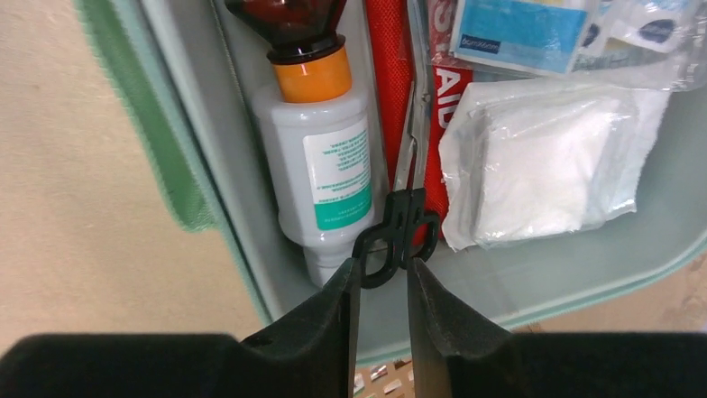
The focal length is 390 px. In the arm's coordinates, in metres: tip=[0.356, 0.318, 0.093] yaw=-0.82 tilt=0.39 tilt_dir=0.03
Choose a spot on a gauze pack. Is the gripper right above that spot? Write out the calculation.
Gauze pack: pixel (539, 167)
Going straight down, the gripper lands at: (365, 217)
Error right in the image ≈ 0.083 m
Error up in the image ≈ 0.016 m
Image right, in the arm's axes = (cos(yaw), sin(yaw)) = (cos(-0.82), sin(-0.82)) = (0.682, -0.731)
Image up, in the arm's axes = (-sin(yaw), cos(yaw)) = (0.731, 0.682)
Move = error right · image right + error up · image up = 0.083 · (0.682, -0.731) + 0.016 · (0.731, 0.682) = (0.068, -0.050) m
Target = tip + move = (0.356, 0.318) + (0.068, -0.050) = (0.424, 0.268) m
Length of the move = √(0.068² + (-0.050)²) = 0.084 m
Lined up (within 0.02 m)? 0.084 ≥ 0.02, so no
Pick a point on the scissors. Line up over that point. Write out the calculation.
Scissors: pixel (399, 230)
Going straight down, the gripper lands at: (365, 217)
Error right in the image ≈ 0.018 m
Error up in the image ≈ -0.014 m
Image right, in the arm's axes = (cos(yaw), sin(yaw)) = (cos(-0.82), sin(-0.82)) = (0.682, -0.731)
Image up, in the arm's axes = (-sin(yaw), cos(yaw)) = (0.731, 0.682)
Move = error right · image right + error up · image up = 0.018 · (0.682, -0.731) + (-0.014) · (0.731, 0.682) = (0.002, -0.023) m
Target = tip + move = (0.356, 0.318) + (0.002, -0.023) = (0.358, 0.295) m
Length of the move = √(0.002² + (-0.023)²) = 0.023 m
Lined up before moving (within 0.02 m)? 0.023 ≥ 0.02, so no
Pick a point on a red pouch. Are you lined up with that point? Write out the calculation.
Red pouch: pixel (386, 90)
Going straight down, the gripper lands at: (365, 217)
Error right in the image ≈ 0.017 m
Error up in the image ≈ 0.049 m
Image right, in the arm's axes = (cos(yaw), sin(yaw)) = (cos(-0.82), sin(-0.82)) = (0.682, -0.731)
Image up, in the arm's axes = (-sin(yaw), cos(yaw)) = (0.731, 0.682)
Move = error right · image right + error up · image up = 0.017 · (0.682, -0.731) + 0.049 · (0.731, 0.682) = (0.047, 0.021) m
Target = tip + move = (0.356, 0.318) + (0.047, 0.021) = (0.403, 0.339) m
Length of the move = √(0.047² + 0.021²) = 0.051 m
Lined up (within 0.02 m)? 0.051 ≥ 0.02, so no
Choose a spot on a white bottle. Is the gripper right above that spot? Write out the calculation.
White bottle: pixel (327, 180)
Going straight down, the gripper lands at: (365, 217)
Error right in the image ≈ -0.015 m
Error up in the image ≈ 0.024 m
Image right, in the arm's axes = (cos(yaw), sin(yaw)) = (cos(-0.82), sin(-0.82)) = (0.682, -0.731)
Image up, in the arm's axes = (-sin(yaw), cos(yaw)) = (0.731, 0.682)
Move = error right · image right + error up · image up = -0.015 · (0.682, -0.731) + 0.024 · (0.731, 0.682) = (0.007, 0.027) m
Target = tip + move = (0.356, 0.318) + (0.007, 0.027) = (0.363, 0.345) m
Length of the move = √(0.007² + 0.027²) = 0.028 m
Lined up (within 0.02 m)? 0.028 ≥ 0.02, so no
